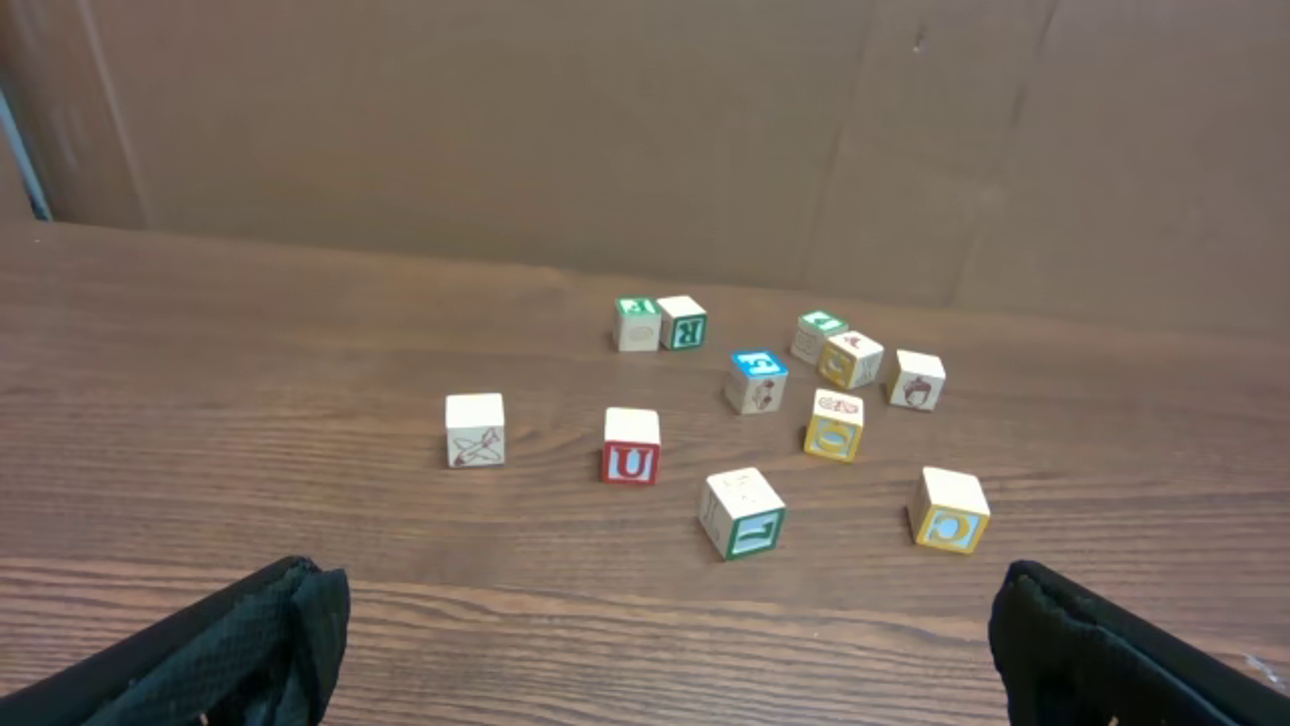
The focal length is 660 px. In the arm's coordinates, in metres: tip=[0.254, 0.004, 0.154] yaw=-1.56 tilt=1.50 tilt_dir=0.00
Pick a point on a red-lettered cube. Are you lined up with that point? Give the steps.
Red-lettered cube: pixel (629, 444)
Spot straight below the gripper: below the picture
Offset right in the picture ≈ 0.007 m
Offset up in the picture ≈ 0.213 m
Picture right, in the arm's axes = (cos(yaw), sin(yaw)) = (cos(-1.56), sin(-1.56)) = (0.011, -1.000)
Picture up, in the arm's axes = (-sin(yaw), cos(yaw)) = (1.000, 0.011)
Move = offset right × picture right + offset up × picture up = 0.007 × (0.011, -1.000) + 0.213 × (1.000, 0.011) = (0.213, -0.005) m
Target = tip + move = (0.254, 0.004) + (0.213, -0.005) = (0.467, -0.001) m
Distance to move = √(0.213² + (-0.005)²) = 0.213 m
Lined up (within 0.02 m)? 0.213 ≥ 0.02, so no
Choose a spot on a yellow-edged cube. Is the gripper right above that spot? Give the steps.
Yellow-edged cube: pixel (948, 511)
Spot straight below the gripper: below the picture
Offset right in the picture ≈ 0.169 m
Offset up in the picture ≈ 0.182 m
Picture right, in the arm's axes = (cos(yaw), sin(yaw)) = (cos(-1.56), sin(-1.56)) = (0.011, -1.000)
Picture up, in the arm's axes = (-sin(yaw), cos(yaw)) = (1.000, 0.011)
Move = offset right × picture right + offset up × picture up = 0.169 × (0.011, -1.000) + 0.182 × (1.000, 0.011) = (0.184, -0.167) m
Target = tip + move = (0.254, 0.004) + (0.184, -0.167) = (0.438, -0.163) m
Distance to move = √(0.184² + (-0.167)²) = 0.248 m
Lined up (within 0.02 m)? 0.248 ≥ 0.02, so no
